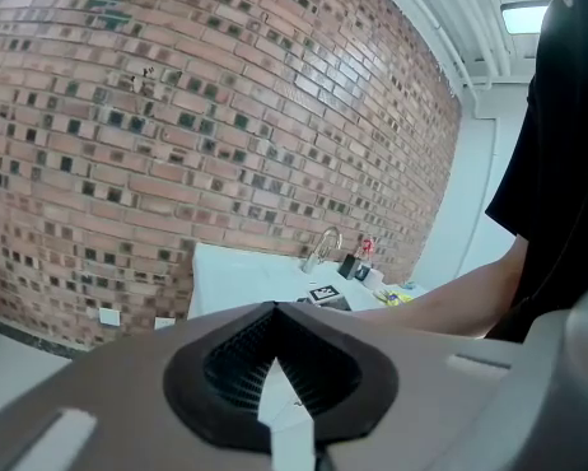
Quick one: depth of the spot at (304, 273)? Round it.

89 centimeters

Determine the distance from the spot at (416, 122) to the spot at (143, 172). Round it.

152 centimeters

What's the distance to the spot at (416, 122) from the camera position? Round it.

104 centimeters

